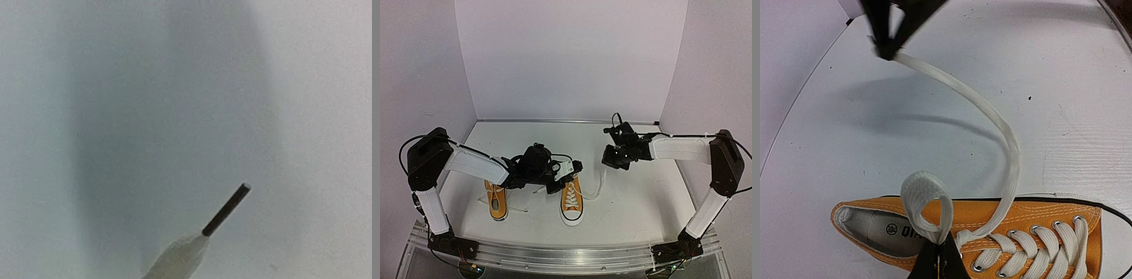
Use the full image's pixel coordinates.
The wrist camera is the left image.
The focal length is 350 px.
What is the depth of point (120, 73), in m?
0.152
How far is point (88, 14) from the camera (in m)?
0.157
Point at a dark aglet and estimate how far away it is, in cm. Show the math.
Position in the image: (229, 210)
Edges: (204, 236), (248, 185)
Span in pixels = sqrt((248 - 204)**2 + (236 - 185)**2) = 67 px
Real span ~ 2.8 cm
Depth = focal length * real span / span in pixels = 350 * 2.8 / 67 = 14.6 cm
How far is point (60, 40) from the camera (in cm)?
16.1
